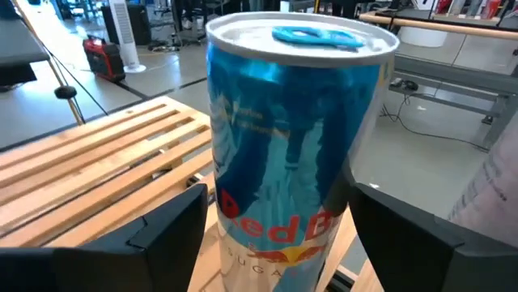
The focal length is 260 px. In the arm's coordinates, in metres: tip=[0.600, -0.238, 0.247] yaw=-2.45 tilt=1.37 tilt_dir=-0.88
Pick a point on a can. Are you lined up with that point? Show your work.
Can: at (299, 65)
Spot straight below the gripper: (277, 287)
Error right in the image ≈ 0.000 m
Error up in the image ≈ -0.019 m (as if seen from straight overhead; perspective puts the point's pixel above the landing spot)
Image right, in the arm's axes = (cos(yaw), sin(yaw)) = (cos(-2.45), sin(-2.45)) = (-0.770, -0.638)
Image up, in the arm's axes = (-sin(yaw), cos(yaw)) = (0.638, -0.770)
Move = error right × image right + error up × image up = 0.000 × (-0.770, -0.638) + (-0.019) × (0.638, -0.770) = (-0.012, 0.015) m
Goal = tip + move = (0.600, -0.238) + (-0.012, 0.015) = (0.588, -0.223) m
Distance to move = √((-0.012)² + 0.015²) = 0.019 m
Lined up (within 0.02 m)? 0.019 < 0.02, so yes
